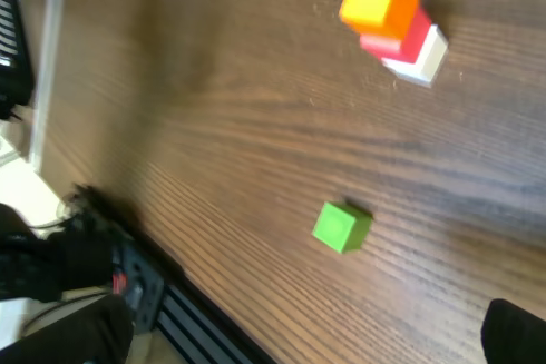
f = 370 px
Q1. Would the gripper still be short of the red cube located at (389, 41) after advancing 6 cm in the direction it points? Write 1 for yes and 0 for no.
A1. 1

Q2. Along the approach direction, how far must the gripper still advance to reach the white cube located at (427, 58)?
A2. 15.6 cm

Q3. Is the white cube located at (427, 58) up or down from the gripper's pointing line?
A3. Up

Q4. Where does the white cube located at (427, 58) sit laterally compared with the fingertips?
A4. Right: 6.8 cm

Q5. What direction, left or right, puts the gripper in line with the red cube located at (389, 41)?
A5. Right

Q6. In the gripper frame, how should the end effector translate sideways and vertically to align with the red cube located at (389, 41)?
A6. Right: 4.1 cm, then up: 5.9 cm

